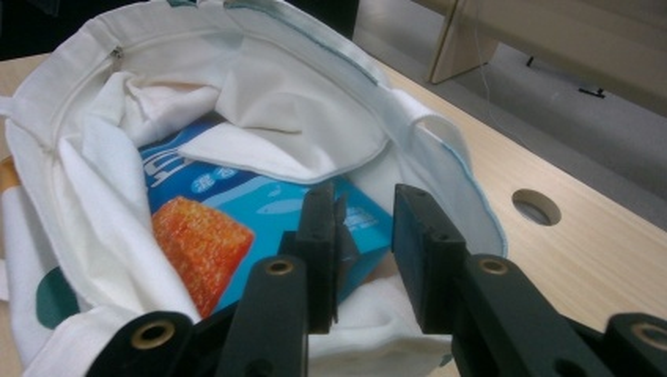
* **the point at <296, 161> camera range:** 0.226 m
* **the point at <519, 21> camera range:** 1.571 m
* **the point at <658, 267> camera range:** 0.324 m
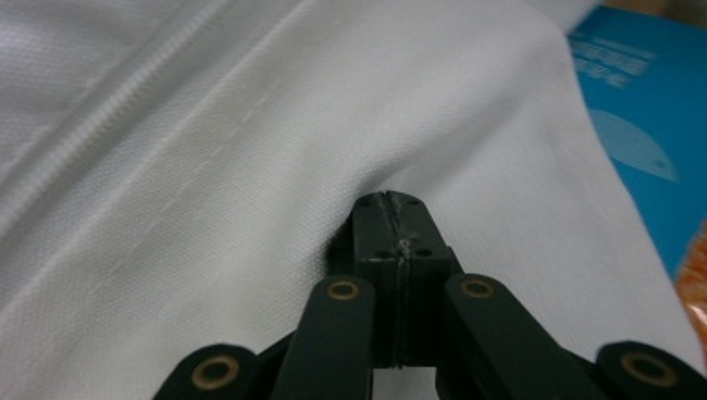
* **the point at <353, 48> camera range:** 0.119 m
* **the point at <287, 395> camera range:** 0.050 m
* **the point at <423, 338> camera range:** 0.079 m
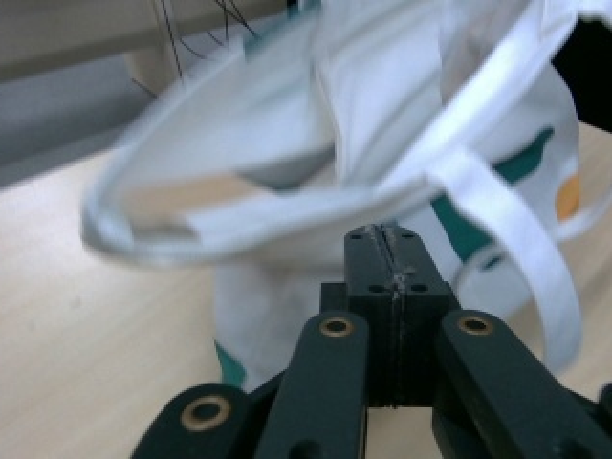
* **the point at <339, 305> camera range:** 0.090 m
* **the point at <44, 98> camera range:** 2.248 m
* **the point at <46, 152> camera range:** 1.882 m
